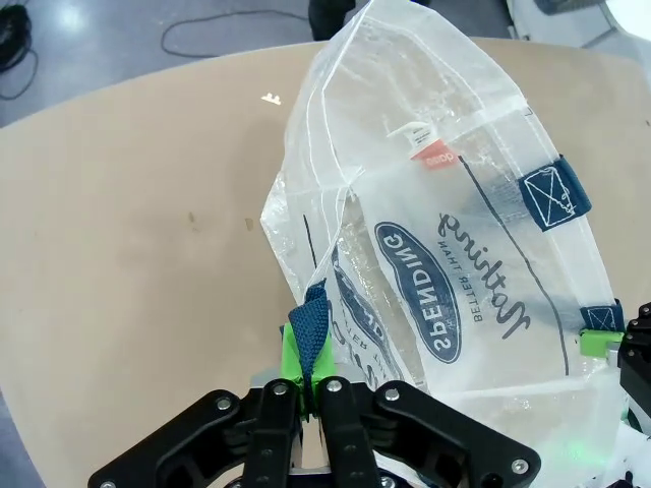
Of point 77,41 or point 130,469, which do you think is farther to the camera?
point 77,41

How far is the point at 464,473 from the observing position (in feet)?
0.245

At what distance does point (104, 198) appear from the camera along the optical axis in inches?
13.43

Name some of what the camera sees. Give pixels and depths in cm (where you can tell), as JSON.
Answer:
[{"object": "navy oval logo", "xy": [417, 294]}, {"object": "navy strap", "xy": [309, 330], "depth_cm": 12.8}]

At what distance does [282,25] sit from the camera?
4.107ft

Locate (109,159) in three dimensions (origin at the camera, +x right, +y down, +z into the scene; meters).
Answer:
(-0.232, -0.097, 0.342)

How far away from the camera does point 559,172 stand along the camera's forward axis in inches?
6.92

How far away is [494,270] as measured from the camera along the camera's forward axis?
240 mm

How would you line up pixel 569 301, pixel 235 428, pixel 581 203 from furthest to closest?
1. pixel 569 301
2. pixel 581 203
3. pixel 235 428

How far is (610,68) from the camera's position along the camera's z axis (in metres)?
0.472

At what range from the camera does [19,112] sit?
1.081 metres

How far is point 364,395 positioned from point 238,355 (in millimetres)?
282

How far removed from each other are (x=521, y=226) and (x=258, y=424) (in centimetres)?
19.7

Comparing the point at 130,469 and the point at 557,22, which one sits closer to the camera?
the point at 130,469

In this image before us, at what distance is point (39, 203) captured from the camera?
1.069 feet

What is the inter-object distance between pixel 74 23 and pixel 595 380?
6.266ft

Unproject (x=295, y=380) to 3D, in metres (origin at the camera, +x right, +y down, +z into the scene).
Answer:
(-0.010, 0.043, 0.114)

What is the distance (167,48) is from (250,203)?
3.973 ft
